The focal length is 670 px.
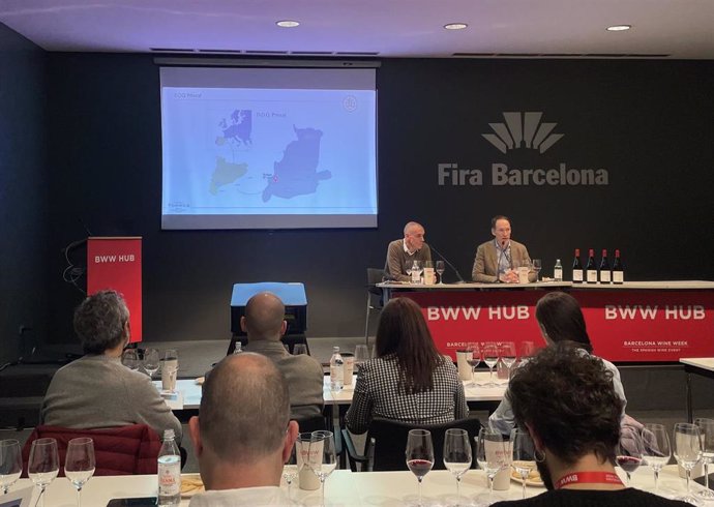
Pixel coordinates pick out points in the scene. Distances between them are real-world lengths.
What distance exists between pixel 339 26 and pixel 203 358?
361 centimetres

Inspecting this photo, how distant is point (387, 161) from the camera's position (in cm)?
802

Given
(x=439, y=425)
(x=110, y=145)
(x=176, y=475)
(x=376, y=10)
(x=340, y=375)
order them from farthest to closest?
(x=110, y=145), (x=376, y=10), (x=340, y=375), (x=439, y=425), (x=176, y=475)

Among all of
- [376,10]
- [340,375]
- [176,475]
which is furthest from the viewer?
[376,10]

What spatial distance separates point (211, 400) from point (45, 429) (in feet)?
3.67

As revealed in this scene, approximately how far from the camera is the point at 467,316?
5941mm

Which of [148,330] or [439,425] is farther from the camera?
[148,330]

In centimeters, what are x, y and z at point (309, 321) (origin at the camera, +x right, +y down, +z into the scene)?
(-56, 81, 799)

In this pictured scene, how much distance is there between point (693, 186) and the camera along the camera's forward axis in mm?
8406

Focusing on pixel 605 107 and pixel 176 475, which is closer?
pixel 176 475

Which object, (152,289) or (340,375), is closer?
(340,375)

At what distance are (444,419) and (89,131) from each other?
622 centimetres

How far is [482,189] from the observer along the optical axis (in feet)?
26.7

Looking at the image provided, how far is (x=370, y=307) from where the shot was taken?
764 centimetres

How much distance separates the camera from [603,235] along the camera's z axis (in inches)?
325

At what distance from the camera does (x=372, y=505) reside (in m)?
1.87

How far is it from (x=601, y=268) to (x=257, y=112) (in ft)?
13.6

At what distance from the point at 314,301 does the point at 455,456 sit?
6.11 m

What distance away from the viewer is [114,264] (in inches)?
247

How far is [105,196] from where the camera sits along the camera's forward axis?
25.0 feet

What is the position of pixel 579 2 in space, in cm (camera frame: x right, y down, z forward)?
(197, -221, 588)

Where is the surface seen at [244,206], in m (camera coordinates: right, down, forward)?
(-1.30, -0.55, 7.73)

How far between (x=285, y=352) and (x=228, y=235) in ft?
16.0
